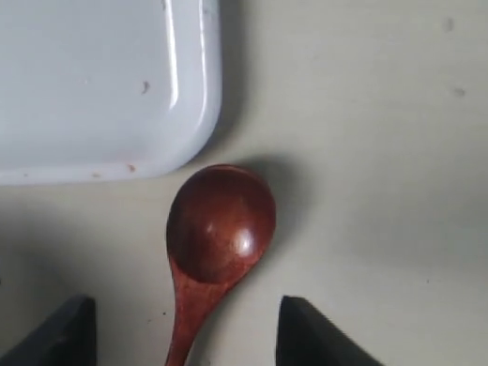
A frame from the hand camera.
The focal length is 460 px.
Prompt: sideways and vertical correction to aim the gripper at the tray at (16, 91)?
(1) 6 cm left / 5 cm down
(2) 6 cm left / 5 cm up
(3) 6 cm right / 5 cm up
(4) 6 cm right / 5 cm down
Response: (2)

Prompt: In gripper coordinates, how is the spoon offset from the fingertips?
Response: 1 cm right / 1 cm up / 5 cm forward

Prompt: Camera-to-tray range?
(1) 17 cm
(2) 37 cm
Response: (1)

